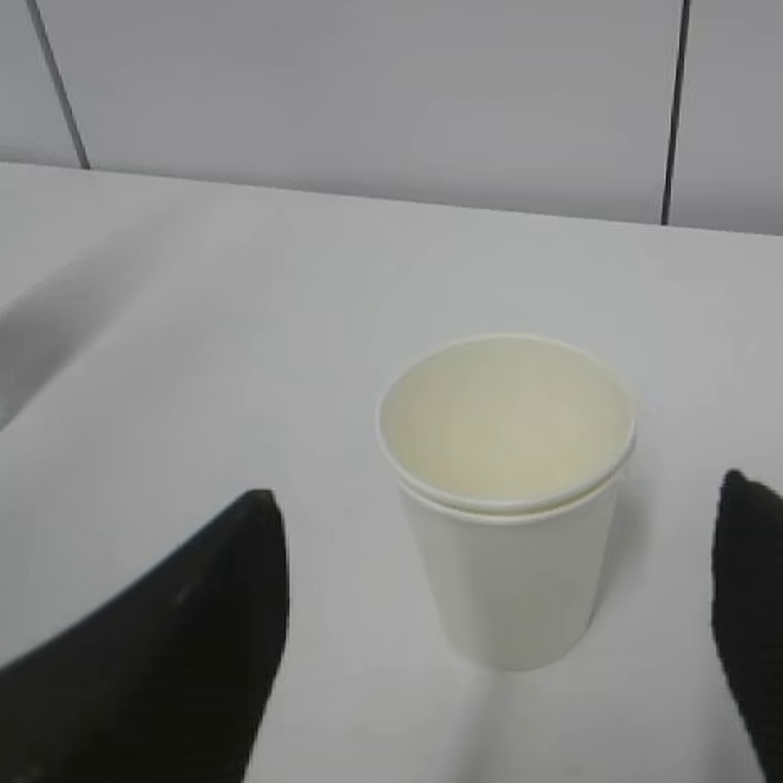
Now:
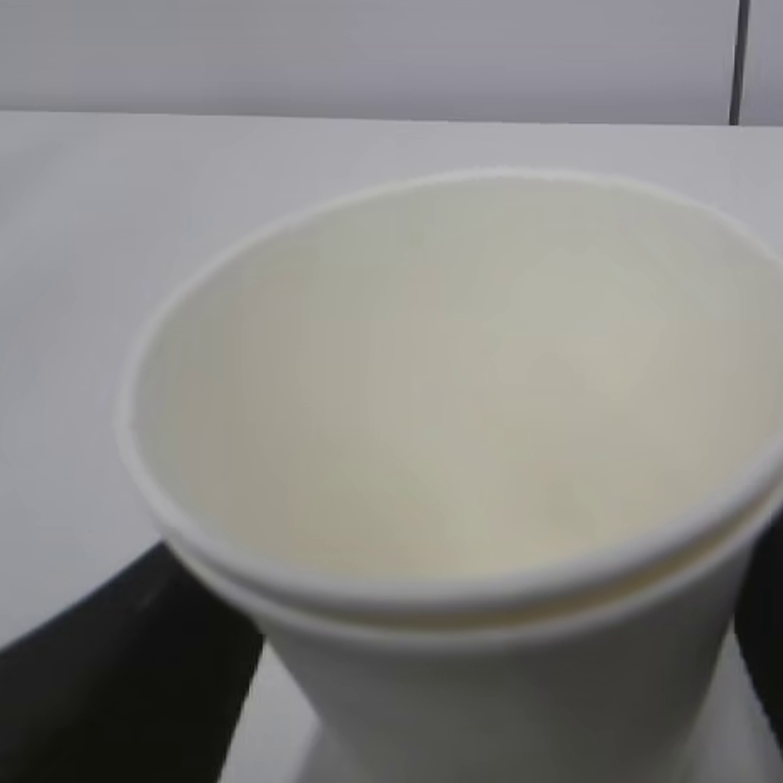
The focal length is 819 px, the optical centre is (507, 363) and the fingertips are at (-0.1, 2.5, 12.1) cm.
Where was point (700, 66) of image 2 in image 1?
[638, 180]
